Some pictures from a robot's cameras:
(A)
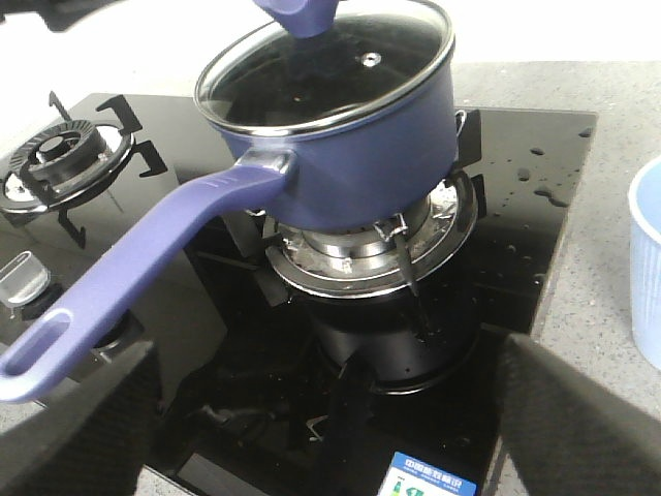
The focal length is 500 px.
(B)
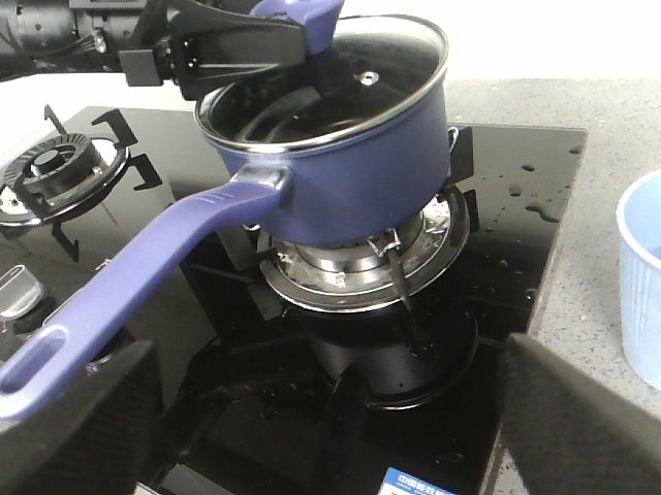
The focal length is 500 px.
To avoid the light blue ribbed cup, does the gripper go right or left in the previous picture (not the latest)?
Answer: left
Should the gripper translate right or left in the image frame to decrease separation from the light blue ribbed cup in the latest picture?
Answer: right
